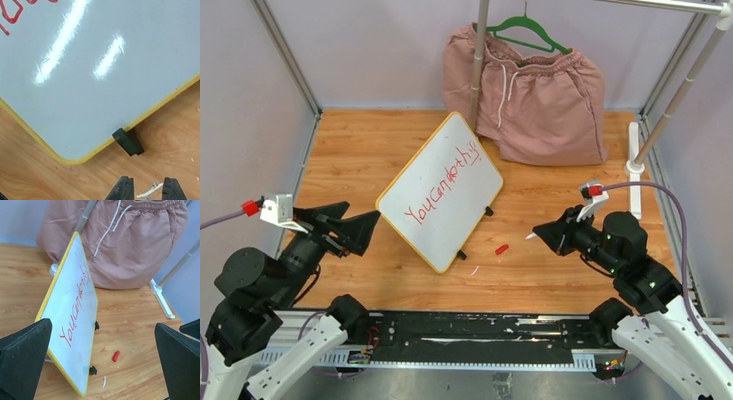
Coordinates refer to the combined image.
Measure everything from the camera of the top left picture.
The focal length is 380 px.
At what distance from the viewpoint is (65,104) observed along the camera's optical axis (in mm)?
404

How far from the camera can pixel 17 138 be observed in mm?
552

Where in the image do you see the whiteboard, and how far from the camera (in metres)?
(96, 24), 0.373 metres

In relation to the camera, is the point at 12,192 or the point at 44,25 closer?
the point at 44,25

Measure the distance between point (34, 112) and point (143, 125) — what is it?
0.119 m

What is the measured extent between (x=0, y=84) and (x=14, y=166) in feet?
0.548

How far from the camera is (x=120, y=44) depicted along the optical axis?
14.83 inches

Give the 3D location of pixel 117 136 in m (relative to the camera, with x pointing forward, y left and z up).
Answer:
(0.399, -0.019, -0.039)

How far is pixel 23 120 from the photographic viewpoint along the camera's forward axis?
1.365ft

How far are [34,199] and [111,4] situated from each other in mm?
262

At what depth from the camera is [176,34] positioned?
367mm

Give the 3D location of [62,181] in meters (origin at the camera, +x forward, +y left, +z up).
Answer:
(0.472, 0.044, -0.100)

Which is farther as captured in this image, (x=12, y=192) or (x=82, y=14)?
(x=12, y=192)

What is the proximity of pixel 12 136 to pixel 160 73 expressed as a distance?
0.266 meters

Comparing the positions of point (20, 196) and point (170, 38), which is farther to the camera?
point (20, 196)

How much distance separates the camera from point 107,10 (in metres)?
0.367

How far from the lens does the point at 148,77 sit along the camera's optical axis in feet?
1.260

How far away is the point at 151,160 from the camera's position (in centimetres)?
40.5
